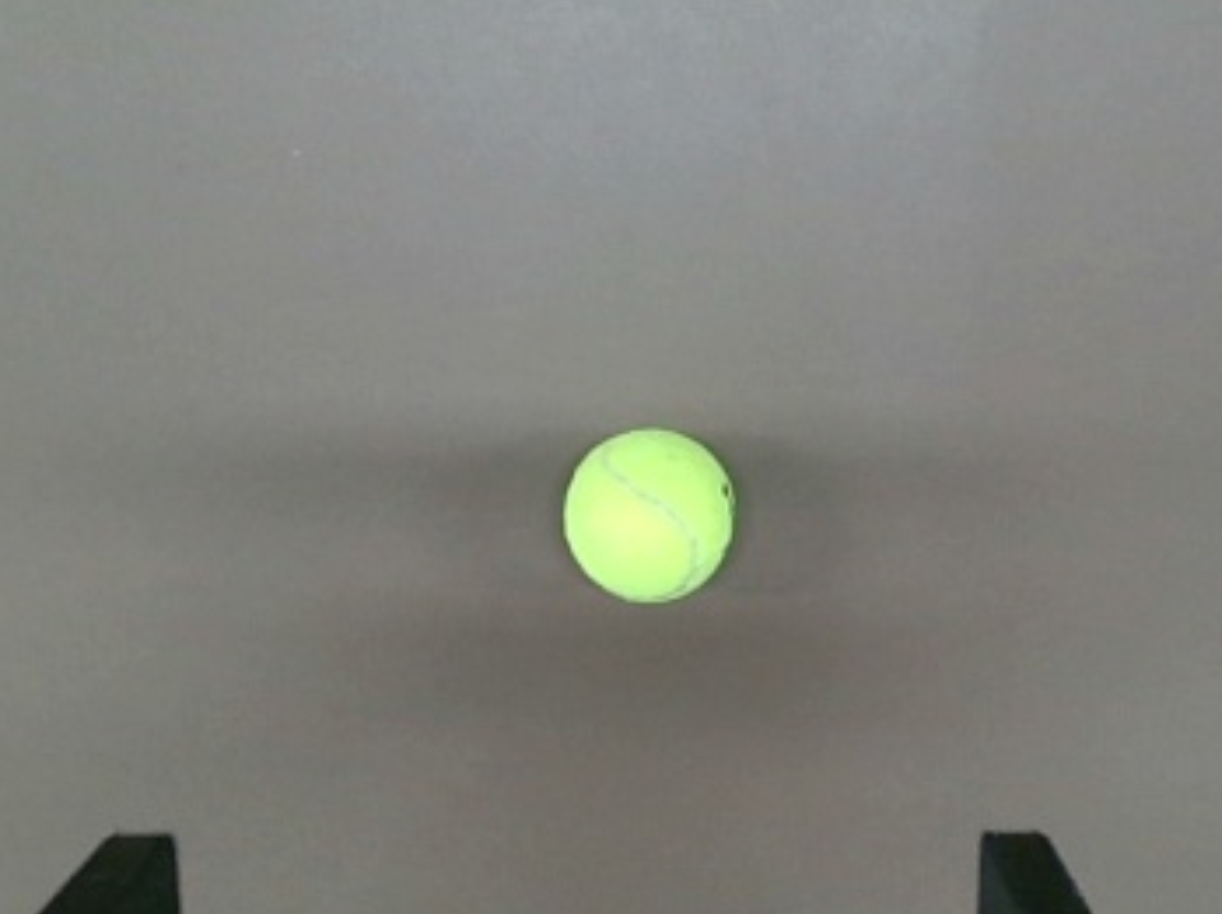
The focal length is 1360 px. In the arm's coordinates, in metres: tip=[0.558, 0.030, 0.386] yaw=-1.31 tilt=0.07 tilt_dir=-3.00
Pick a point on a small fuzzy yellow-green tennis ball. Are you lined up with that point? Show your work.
Small fuzzy yellow-green tennis ball: at (646, 499)
Where the gripper would land: (652, 348)
Offset right in the picture ≈ -0.002 m
Offset up in the picture ≈ -0.039 m
Picture right, in the arm's axes = (cos(yaw), sin(yaw)) = (cos(-1.31), sin(-1.31)) = (0.258, -0.966)
Picture up, in the arm's axes = (-sin(yaw), cos(yaw)) = (0.966, 0.258)
Move = offset right × picture right + offset up × picture up = -0.002 × (0.258, -0.966) + (-0.039) × (0.966, 0.258) = (-0.038, -0.008) m
Goal = tip + move = (0.558, 0.030) + (-0.038, -0.008) = (0.520, 0.022) m
Length of the move = √((-0.038)² + (-0.008)²) = 0.039 m
Lined up (within 0.02 m)? 0.039 ≥ 0.02, so no
